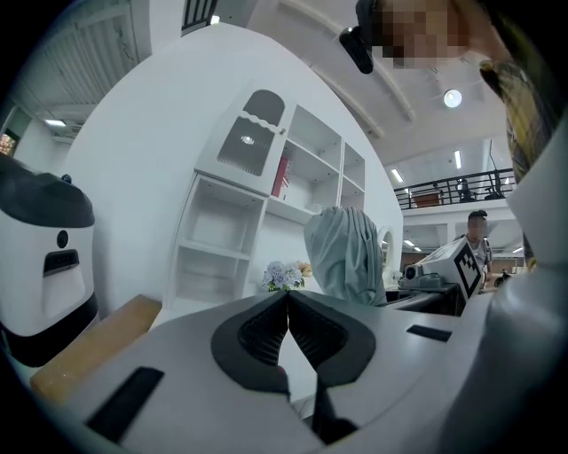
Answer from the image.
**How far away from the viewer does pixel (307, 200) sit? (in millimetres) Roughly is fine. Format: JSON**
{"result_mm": 921}

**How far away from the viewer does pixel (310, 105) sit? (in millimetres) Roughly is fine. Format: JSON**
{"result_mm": 1019}

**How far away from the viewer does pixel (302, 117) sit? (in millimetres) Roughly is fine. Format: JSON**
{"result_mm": 720}

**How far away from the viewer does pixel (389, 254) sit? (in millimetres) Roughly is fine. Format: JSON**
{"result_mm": 1577}

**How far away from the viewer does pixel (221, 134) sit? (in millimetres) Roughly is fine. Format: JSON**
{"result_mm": 434}

